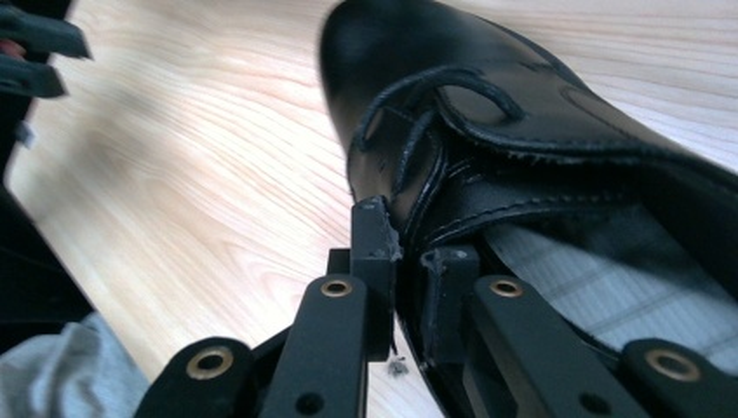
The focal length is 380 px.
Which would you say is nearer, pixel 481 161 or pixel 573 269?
pixel 481 161

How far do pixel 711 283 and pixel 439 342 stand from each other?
0.098m

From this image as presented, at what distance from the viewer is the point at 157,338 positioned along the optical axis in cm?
29.6

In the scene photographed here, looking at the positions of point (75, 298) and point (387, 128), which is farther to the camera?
point (75, 298)

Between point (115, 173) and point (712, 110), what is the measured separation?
44.4cm

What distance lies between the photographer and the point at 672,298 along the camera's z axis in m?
0.123

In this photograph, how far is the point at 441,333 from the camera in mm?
79

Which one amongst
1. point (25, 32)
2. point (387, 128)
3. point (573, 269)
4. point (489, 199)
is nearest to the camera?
point (489, 199)

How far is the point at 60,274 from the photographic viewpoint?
0.497m

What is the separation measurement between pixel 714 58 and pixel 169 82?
383 millimetres

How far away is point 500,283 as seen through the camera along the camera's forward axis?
7.2cm

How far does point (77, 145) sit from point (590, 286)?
51.1cm

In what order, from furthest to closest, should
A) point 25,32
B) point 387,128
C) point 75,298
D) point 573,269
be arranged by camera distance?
point 75,298 > point 25,32 > point 573,269 > point 387,128

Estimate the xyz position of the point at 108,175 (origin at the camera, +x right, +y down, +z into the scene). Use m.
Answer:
(-0.261, -0.034, 0.378)

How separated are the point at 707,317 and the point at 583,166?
3.18 inches

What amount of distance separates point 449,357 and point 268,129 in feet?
0.751

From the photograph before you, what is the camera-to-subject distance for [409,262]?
8.7cm

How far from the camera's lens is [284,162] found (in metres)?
0.259

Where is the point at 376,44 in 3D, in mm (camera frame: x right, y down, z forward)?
(4, -76, 174)

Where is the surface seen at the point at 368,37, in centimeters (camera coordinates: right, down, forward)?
(0.0, -8.3, 18.3)

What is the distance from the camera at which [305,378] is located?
0.166ft

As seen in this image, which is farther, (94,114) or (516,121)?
(94,114)

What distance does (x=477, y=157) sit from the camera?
8.6 cm
